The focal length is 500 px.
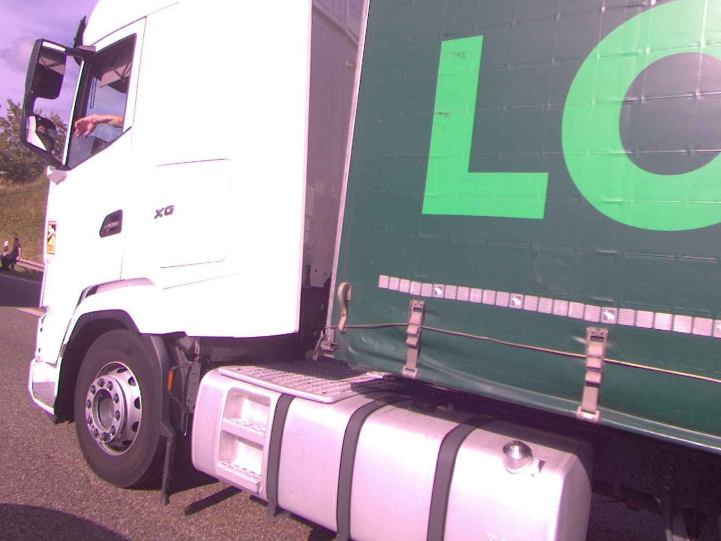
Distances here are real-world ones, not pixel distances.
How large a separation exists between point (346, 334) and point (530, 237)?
0.91m

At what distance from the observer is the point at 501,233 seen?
1.87 meters

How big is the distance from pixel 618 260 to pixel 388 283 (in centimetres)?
90

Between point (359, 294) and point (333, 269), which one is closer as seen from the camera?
point (359, 294)

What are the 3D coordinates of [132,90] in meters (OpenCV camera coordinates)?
(-1.44, -1.10, 3.34)

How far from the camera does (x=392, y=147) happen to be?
7.10 feet

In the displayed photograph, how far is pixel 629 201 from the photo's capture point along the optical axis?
64.2 inches

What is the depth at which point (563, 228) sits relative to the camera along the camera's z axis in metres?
1.73

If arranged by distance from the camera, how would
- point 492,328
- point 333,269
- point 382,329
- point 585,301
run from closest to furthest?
point 585,301
point 492,328
point 382,329
point 333,269

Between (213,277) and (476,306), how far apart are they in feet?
5.18

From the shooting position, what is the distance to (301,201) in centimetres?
247

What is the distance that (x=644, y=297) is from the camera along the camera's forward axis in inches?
61.6

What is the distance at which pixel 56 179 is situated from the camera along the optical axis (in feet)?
12.8

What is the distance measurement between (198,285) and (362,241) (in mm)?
1162

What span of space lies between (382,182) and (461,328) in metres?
0.70

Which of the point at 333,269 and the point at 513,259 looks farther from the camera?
the point at 333,269

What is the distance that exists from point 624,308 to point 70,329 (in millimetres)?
3605

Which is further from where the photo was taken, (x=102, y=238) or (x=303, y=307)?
(x=102, y=238)

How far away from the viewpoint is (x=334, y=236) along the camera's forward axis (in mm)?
3182

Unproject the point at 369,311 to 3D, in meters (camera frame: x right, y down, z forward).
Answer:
(0.04, 0.17, 2.15)

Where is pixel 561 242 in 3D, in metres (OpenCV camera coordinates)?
(0.72, -0.10, 1.74)

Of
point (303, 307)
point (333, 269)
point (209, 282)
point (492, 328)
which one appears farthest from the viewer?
point (333, 269)

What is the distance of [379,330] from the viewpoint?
211cm
